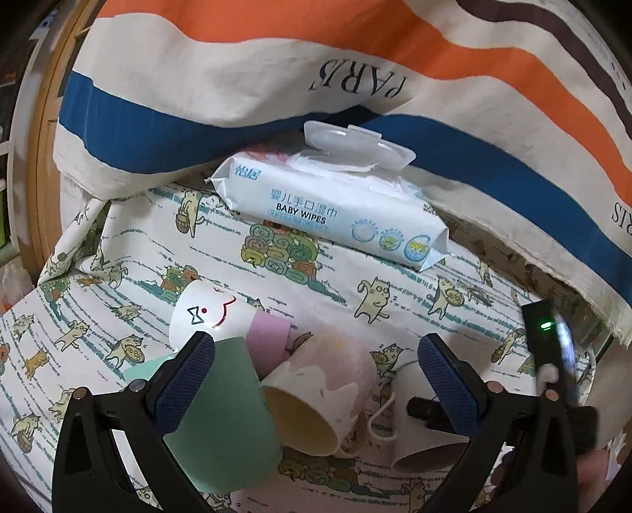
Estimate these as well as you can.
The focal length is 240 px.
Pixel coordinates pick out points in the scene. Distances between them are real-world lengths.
d(point <391, 62>, point <508, 287>)	34.9 centimetres.
point <388, 234> → point <409, 374> length	15.9 centimetres.
point <508, 287> z distance from camera	29.0 centimetres.
point <274, 261> z-depth	22.8 centimetres.
depth to point <388, 234>	18.9 centimetres.
